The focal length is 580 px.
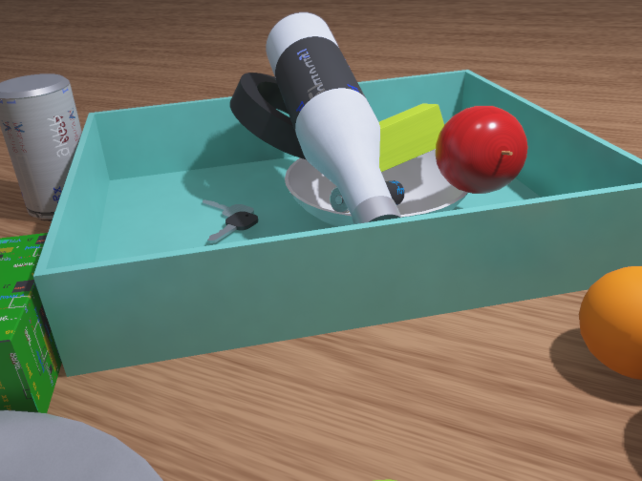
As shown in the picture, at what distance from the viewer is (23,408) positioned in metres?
0.30

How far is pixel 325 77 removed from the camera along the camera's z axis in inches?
17.13

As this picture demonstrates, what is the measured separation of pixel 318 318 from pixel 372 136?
13.5 cm

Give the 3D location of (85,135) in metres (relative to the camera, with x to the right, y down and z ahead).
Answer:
(-0.210, -0.093, 0.502)

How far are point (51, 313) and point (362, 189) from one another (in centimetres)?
20.6

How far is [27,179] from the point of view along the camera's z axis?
1.640ft

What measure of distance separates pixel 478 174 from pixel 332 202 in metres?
0.11

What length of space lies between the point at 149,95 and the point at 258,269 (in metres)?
0.62

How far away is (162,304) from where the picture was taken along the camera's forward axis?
337 millimetres

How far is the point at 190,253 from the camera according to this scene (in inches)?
12.80

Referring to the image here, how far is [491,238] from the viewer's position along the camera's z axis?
14.63 inches

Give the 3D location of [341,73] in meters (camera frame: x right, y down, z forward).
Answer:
(0.015, -0.127, 0.442)

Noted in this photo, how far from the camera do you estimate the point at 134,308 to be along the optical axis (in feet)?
1.10

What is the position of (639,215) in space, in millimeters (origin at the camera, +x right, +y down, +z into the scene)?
(206, -16, 391)

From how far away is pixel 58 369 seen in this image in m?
0.35

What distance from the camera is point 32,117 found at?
0.47 meters

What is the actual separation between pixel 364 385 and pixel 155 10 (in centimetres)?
155.2
